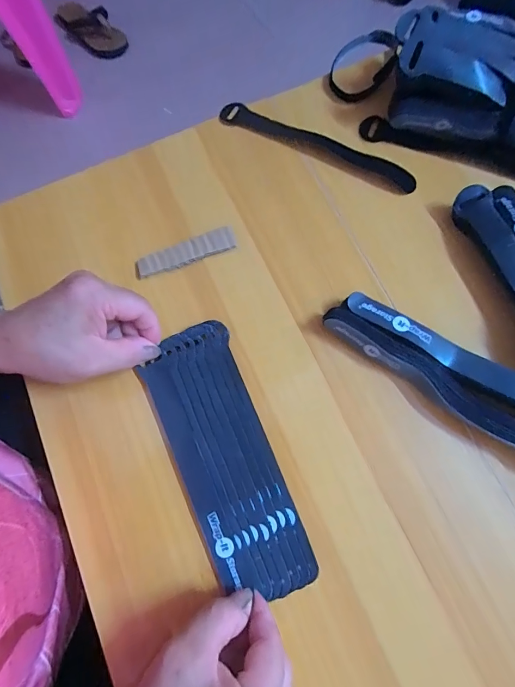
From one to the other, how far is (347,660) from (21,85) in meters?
1.414

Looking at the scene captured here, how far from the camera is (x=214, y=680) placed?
19.5 cm

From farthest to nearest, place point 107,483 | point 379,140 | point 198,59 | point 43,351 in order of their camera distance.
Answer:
point 198,59 → point 379,140 → point 107,483 → point 43,351

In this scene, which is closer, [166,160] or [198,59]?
[166,160]

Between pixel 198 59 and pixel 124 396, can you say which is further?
pixel 198 59

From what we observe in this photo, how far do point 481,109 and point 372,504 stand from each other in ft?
1.096

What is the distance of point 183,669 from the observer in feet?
0.646

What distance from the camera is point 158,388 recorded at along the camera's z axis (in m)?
0.294

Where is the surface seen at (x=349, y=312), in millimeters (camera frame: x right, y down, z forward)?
(70, -24, 283)

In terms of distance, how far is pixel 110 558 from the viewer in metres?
0.280

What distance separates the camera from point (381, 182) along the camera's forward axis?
33.5 centimetres

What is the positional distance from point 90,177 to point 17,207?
75 mm

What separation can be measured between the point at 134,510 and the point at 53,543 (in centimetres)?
6.2

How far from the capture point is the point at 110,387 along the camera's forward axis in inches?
11.72

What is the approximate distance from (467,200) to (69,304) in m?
0.316

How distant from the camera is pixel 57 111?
1054mm

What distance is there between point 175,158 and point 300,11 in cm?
120.2

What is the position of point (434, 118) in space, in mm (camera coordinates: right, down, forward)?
(158, -200, 330)

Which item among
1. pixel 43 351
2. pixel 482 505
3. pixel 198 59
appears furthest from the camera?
pixel 198 59

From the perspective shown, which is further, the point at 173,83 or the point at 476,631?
the point at 173,83

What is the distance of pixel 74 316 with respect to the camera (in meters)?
0.241

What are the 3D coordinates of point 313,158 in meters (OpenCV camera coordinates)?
(0.052, -0.172, 0.344)

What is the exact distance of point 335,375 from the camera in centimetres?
29.8
